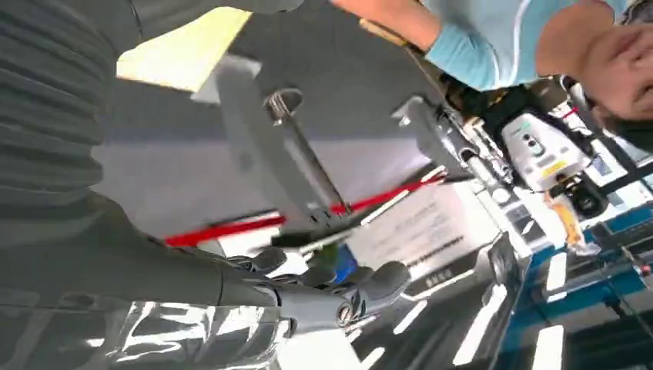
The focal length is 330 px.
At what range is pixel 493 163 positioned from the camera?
1.761 m

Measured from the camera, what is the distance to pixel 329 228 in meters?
1.400

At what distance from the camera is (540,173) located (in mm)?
1601
